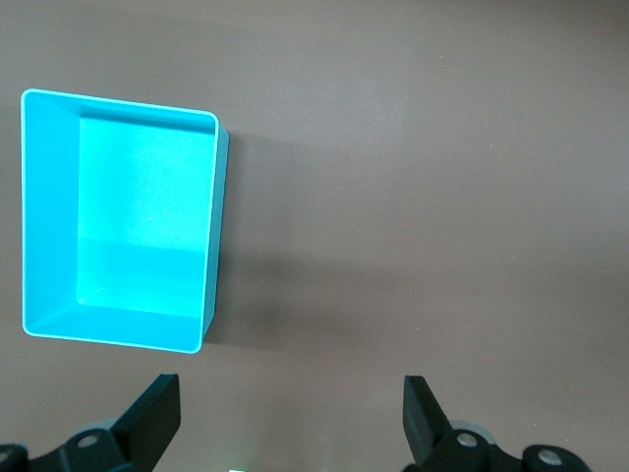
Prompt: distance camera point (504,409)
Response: 64.5 centimeters

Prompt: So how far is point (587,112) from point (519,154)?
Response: 11.4 centimeters

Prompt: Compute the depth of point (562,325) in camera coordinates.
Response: 61.8 centimeters

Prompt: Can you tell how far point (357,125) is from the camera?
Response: 55.7 centimeters

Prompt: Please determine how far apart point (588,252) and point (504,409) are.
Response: 29.5 centimeters

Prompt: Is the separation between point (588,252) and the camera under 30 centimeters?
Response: No

